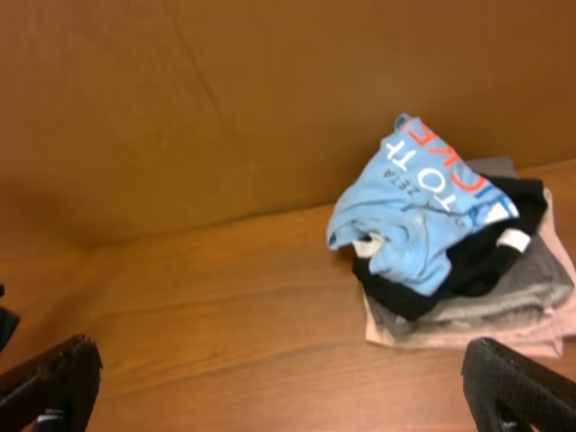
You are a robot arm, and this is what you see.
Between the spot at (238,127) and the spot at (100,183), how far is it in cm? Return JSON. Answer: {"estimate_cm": 26.6}
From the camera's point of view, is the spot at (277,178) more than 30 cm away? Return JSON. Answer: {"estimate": true}
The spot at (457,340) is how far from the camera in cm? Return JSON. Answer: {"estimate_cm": 53.9}
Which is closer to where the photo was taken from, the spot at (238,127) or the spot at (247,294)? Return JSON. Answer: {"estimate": "spot at (238,127)"}
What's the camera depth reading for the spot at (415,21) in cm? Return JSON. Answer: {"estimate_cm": 45.3}
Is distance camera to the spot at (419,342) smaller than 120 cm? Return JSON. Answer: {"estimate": true}
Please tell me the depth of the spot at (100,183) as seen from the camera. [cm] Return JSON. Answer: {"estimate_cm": 64.8}
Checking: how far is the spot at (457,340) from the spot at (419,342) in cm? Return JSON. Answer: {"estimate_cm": 5.1}
